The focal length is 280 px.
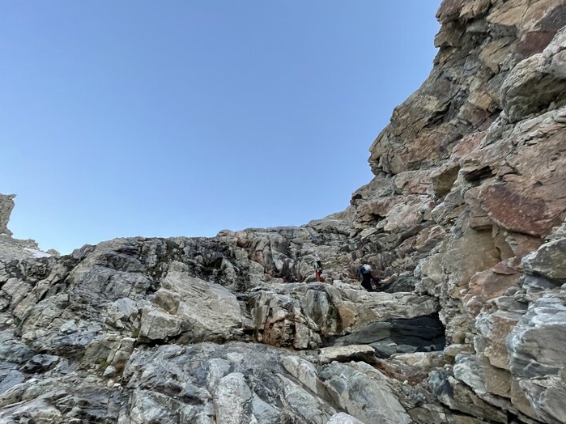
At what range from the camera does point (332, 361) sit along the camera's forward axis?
514 inches

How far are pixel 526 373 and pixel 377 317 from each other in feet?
33.0

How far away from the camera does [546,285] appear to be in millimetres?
7608

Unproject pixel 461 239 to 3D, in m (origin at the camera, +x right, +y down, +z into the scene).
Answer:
(8.30, 1.32, 12.64)

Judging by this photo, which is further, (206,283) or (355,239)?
(355,239)

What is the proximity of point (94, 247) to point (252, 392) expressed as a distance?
25.6 metres

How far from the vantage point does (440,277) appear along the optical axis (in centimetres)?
1560

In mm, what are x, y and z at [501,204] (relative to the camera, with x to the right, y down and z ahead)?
(8356, -273, 10394)

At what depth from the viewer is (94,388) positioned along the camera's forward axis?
11717 millimetres

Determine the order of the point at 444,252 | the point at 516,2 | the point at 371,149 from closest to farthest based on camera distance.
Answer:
the point at 444,252
the point at 516,2
the point at 371,149

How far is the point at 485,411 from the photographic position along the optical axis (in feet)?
27.6

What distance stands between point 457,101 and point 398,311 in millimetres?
31491

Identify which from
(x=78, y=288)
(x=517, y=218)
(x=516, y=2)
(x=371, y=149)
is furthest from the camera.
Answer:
(x=371, y=149)

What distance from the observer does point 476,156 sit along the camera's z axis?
42.9 feet

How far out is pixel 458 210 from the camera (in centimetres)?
1576

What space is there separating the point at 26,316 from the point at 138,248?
10.7 m

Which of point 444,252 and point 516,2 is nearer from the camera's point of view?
point 444,252

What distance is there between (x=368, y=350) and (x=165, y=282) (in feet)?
49.6

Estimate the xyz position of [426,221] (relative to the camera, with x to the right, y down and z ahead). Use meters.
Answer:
(13.77, 0.94, 26.17)

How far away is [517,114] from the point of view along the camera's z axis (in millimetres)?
12396

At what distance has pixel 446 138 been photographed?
117 ft

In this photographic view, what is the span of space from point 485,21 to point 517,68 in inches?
1070

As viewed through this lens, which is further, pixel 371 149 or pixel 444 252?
pixel 371 149
